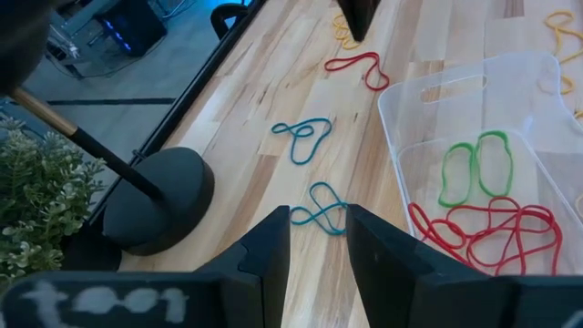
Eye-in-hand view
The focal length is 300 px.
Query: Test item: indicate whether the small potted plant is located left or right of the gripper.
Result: left
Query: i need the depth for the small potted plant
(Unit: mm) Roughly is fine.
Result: 265
